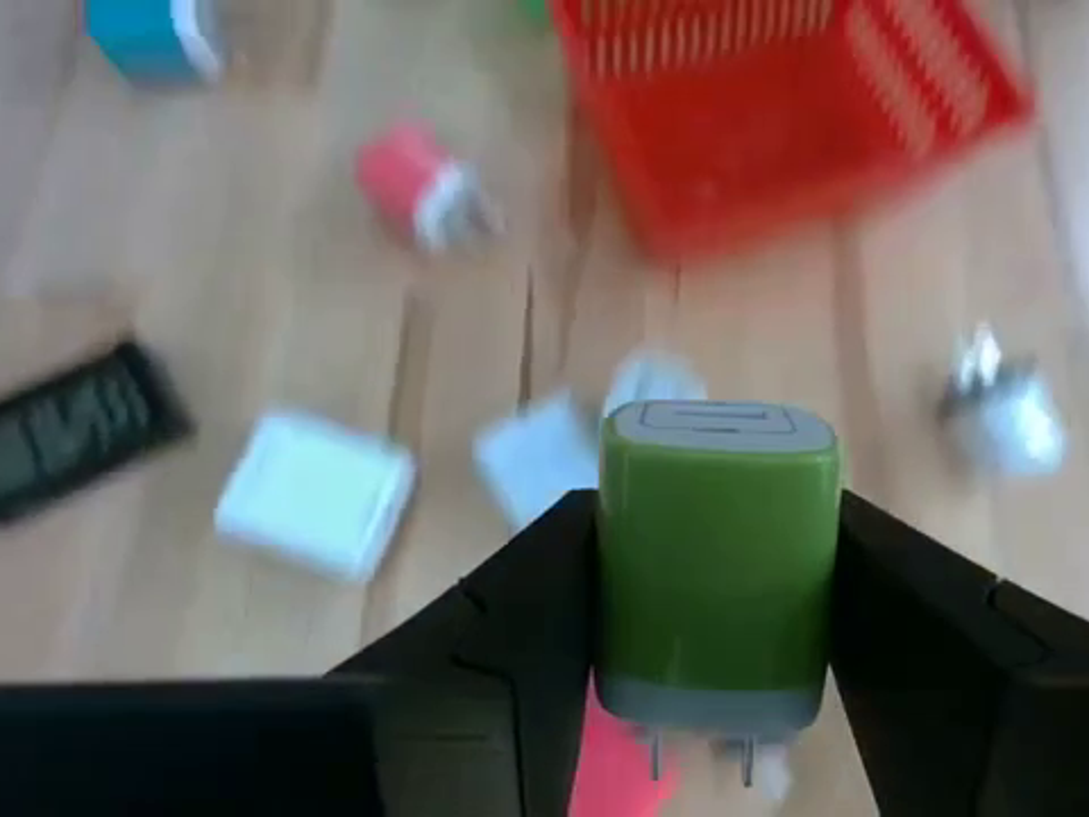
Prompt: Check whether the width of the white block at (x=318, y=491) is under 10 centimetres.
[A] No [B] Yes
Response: B

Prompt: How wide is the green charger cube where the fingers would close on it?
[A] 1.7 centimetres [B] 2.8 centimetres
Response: B

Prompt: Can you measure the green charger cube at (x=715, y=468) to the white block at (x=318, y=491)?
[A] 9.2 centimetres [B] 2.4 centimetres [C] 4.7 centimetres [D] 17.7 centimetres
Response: D

